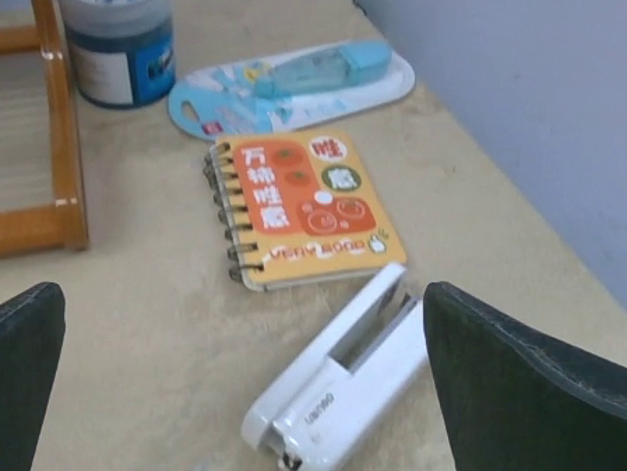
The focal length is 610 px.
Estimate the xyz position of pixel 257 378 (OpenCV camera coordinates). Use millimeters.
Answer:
(-25, 62, 262)

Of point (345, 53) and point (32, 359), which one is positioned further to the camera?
point (345, 53)

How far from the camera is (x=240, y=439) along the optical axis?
0.24 m

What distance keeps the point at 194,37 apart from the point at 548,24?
234 millimetres

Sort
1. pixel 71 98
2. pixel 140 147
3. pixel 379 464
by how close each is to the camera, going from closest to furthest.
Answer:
pixel 379 464
pixel 71 98
pixel 140 147

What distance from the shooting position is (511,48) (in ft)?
1.32

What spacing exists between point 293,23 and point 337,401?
1.058ft

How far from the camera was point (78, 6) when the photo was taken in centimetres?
32.5

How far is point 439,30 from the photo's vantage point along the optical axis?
1.523ft

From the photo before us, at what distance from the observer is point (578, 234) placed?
0.38 metres

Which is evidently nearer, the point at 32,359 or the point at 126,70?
the point at 32,359

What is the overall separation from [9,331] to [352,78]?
0.32m

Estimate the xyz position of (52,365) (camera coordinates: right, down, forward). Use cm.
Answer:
(-6.1, 3.0, 13.5)

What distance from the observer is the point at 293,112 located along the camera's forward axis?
1.253 feet

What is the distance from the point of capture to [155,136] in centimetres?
35.8

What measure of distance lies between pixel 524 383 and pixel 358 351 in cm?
15.6

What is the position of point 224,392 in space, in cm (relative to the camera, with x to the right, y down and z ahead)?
(-3.9, 6.7, 25.6)

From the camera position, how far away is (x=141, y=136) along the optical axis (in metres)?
0.36

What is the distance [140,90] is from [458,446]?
302 millimetres

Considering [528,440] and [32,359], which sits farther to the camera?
[32,359]

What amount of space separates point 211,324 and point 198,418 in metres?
0.05

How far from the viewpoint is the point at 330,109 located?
38.6cm

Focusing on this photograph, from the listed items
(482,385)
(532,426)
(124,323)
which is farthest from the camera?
(124,323)
